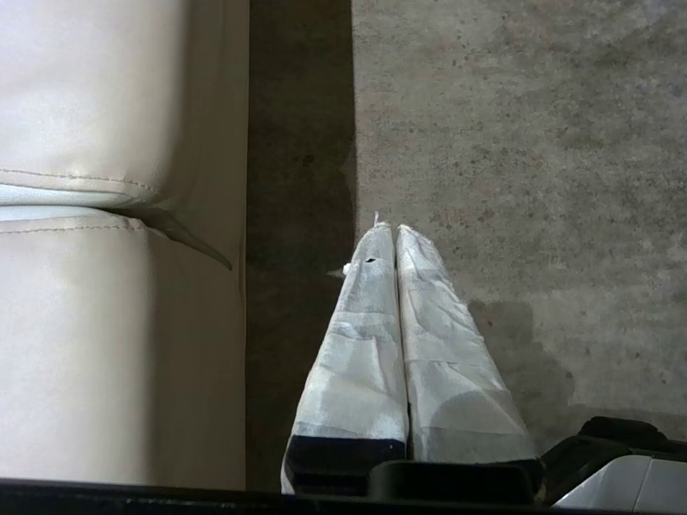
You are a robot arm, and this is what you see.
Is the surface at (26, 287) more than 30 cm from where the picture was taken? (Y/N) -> N.
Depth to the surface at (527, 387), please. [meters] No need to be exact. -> About 0.63 m.
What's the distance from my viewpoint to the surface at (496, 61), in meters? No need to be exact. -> I'd estimate 0.71 m.
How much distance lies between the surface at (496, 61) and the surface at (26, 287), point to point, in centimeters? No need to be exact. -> Around 70 cm, point to point.
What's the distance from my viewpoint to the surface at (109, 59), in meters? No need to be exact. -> Maybe 0.24 m.
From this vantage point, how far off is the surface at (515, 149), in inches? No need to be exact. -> 27 in from the camera.
